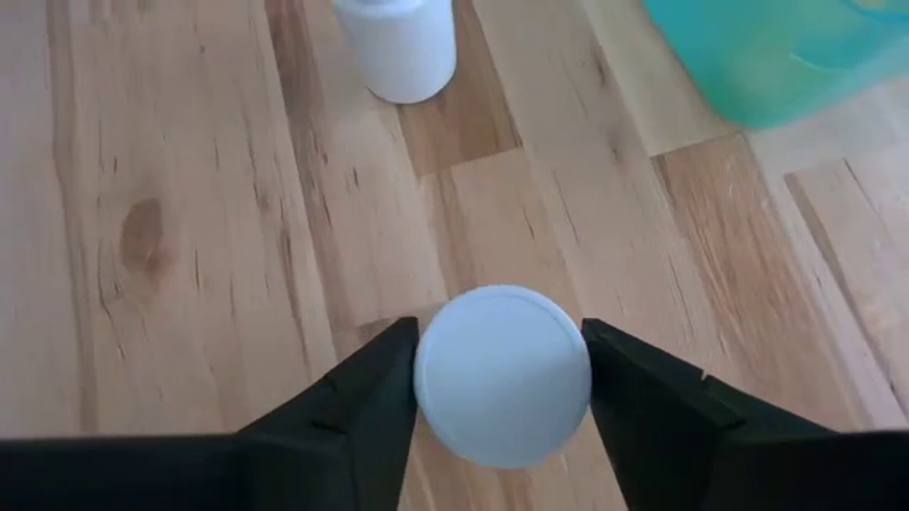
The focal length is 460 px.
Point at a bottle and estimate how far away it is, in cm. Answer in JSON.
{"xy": [399, 30], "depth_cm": 14.9}
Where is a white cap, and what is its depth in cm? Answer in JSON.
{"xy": [503, 361], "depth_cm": 9.2}
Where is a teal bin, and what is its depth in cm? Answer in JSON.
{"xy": [777, 56], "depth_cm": 14.0}
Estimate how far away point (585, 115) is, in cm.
18.4
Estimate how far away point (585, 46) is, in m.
0.192
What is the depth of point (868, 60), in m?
0.132
